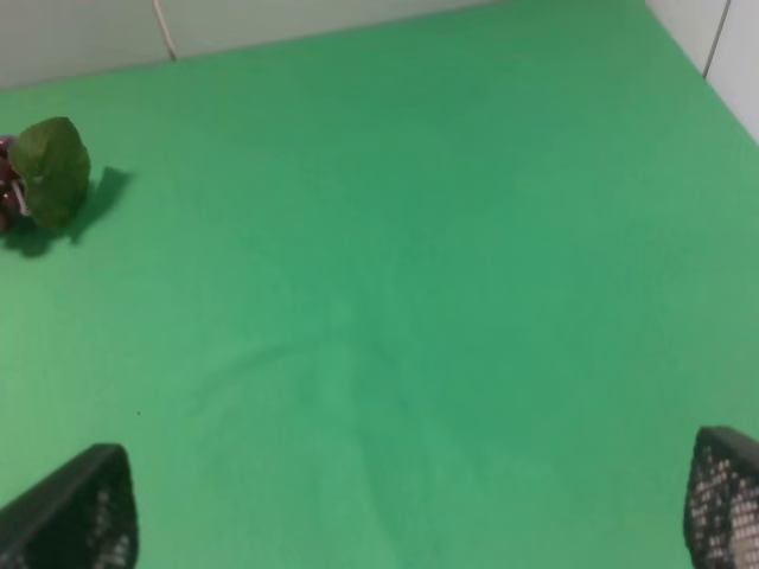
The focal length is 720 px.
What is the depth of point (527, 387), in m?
0.413
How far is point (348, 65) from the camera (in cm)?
62.2
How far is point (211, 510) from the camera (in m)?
0.382
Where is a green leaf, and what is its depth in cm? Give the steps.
Location: (49, 154)
Edges: (36, 125), (73, 218)
Apparent size = sqrt((73 - 36)^2 + (218 - 125)^2) = 100 px
Real size ≈ 6.8 cm
Distance from the camera = focal length * real size / apparent size = 720 * 6.8 / 100 = 49.0 cm
